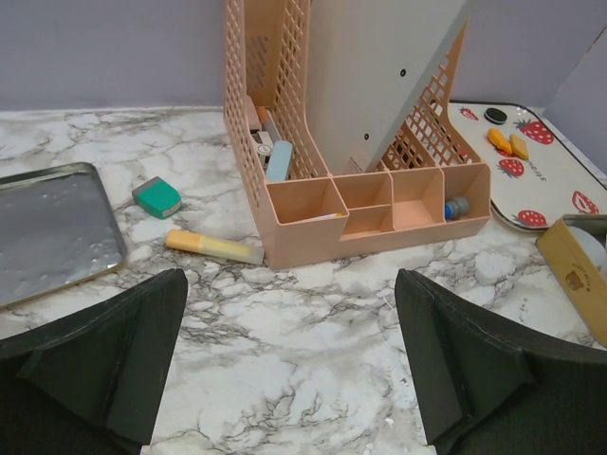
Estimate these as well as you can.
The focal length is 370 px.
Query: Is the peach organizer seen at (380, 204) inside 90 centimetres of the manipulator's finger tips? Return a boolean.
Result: true
